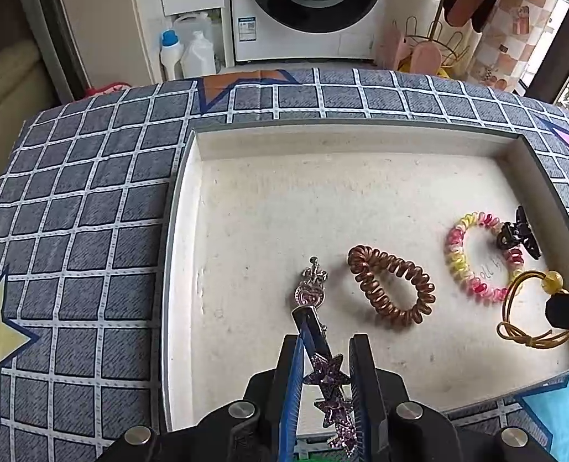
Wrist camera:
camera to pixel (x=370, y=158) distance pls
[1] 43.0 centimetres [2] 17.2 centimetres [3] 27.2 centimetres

3

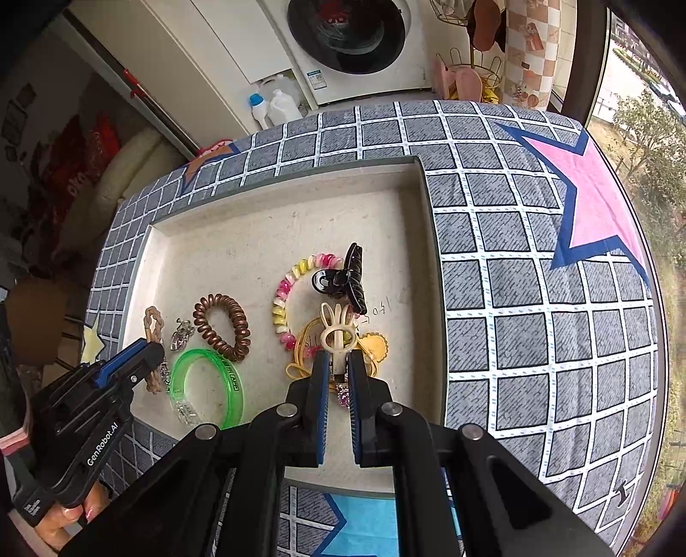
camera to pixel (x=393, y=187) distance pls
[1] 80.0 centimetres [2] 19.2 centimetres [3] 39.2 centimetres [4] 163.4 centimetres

2

